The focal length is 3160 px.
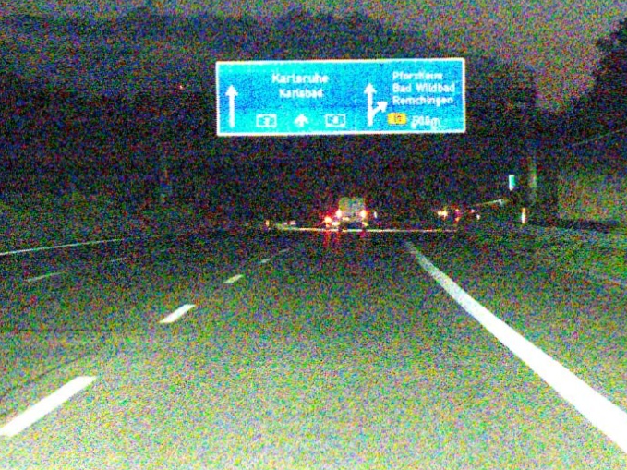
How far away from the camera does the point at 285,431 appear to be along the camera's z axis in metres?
19.8

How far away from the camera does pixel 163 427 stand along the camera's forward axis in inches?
803

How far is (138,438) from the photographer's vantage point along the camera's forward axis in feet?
63.5

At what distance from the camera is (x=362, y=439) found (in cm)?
1943

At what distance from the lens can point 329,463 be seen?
58.4ft

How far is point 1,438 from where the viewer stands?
19085 mm

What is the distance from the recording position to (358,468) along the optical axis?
17.3 meters

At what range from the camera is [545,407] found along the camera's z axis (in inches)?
891
